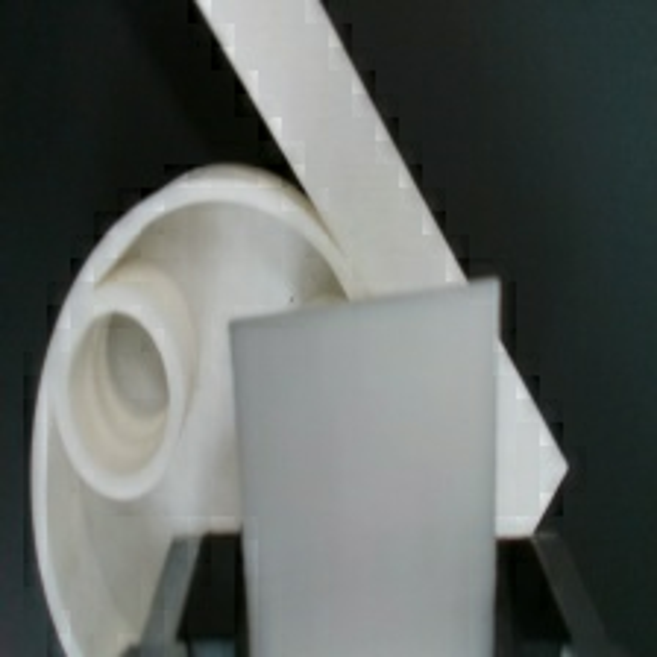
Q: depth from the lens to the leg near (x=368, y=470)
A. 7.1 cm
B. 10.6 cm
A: B
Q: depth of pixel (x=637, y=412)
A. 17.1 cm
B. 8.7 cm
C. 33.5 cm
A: A
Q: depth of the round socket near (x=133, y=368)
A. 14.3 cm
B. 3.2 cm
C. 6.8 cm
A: A
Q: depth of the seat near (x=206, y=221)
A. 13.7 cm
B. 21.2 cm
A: A
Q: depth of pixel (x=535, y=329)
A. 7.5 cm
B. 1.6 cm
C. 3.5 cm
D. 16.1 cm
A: D
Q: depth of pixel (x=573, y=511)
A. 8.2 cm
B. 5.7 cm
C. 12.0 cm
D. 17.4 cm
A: D
